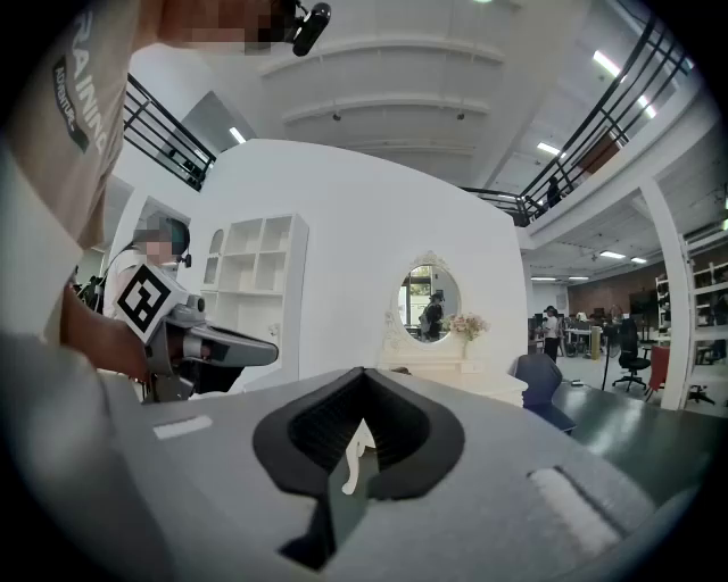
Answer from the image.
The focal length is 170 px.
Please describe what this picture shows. The picture is a fisheye view over a gripper with dark jaws in a bright indoor space, with people, white shelving, an oval mirror and a vase of flowers in view.
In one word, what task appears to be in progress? Unclear.
What's the camera depth reading for the table at (452, 367), in inches? Format: JSON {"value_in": 40.2}
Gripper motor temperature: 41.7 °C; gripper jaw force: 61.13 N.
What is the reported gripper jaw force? The reported gripper jaw force is 61.13 N.
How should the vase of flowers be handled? Gently, keeping it upright.
